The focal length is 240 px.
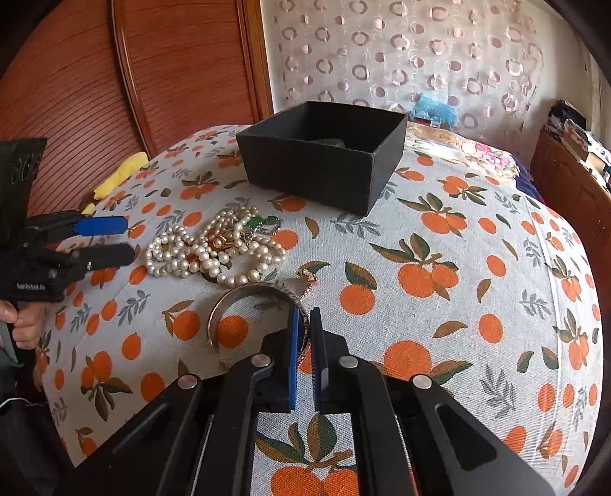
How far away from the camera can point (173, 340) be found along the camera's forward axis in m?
0.13

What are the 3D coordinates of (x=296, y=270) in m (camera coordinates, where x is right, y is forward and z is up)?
(-0.005, 0.156, -0.009)

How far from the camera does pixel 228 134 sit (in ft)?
1.17

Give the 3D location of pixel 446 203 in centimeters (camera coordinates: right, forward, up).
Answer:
(13.5, 18.9, 5.1)

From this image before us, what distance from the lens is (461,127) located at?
54.55 inches

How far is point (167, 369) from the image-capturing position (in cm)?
11.5

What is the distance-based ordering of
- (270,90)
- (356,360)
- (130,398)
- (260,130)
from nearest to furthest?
(356,360) < (130,398) < (260,130) < (270,90)

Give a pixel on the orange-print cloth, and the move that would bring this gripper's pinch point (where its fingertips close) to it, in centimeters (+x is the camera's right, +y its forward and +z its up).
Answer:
[439, 237], offset (10.6, 3.4, 5.2)

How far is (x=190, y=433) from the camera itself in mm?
49

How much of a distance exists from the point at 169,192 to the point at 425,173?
301 mm

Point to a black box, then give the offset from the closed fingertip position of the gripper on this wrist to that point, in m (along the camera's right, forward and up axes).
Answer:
(317, 168), offset (0.009, 0.041, 0.104)

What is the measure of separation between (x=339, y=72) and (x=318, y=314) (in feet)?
7.13

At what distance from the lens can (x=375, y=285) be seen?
0.469 ft

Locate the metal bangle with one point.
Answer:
(244, 301)

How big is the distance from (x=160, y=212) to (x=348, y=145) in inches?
9.05

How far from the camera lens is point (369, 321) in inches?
5.03

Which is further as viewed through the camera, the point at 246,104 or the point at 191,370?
the point at 246,104

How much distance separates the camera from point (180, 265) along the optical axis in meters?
0.16

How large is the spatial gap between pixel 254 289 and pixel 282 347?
60 mm

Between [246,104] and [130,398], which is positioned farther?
[246,104]
